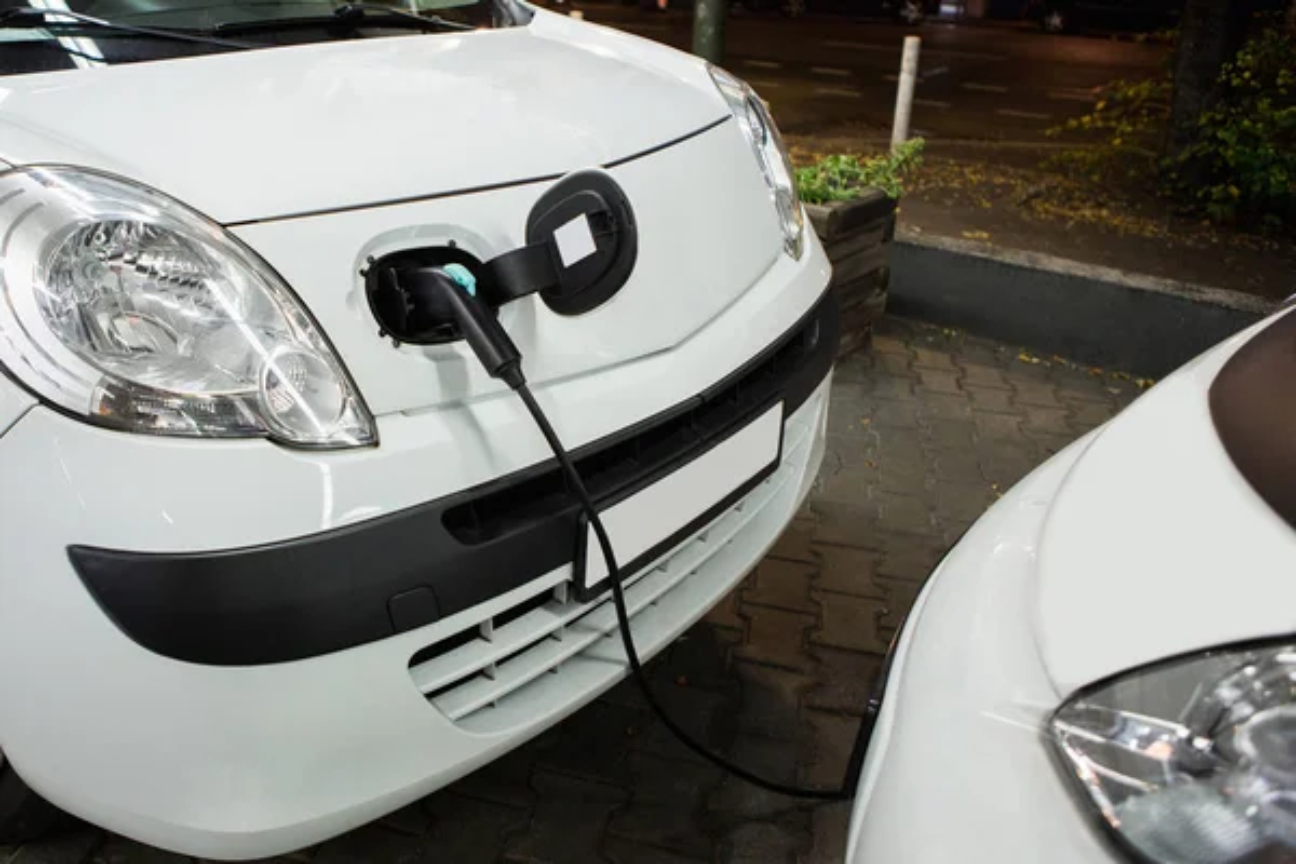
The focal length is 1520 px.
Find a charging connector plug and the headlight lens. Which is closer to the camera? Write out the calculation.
Charging connector plug: pixel (467, 316), depth: about 213.0 cm
Headlight lens: pixel (767, 156), depth: about 296.8 cm
Compare the depths: 213.0 < 296.8
Closer: charging connector plug
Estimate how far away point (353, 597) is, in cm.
202.7
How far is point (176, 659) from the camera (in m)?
1.986
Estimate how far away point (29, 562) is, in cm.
198.3
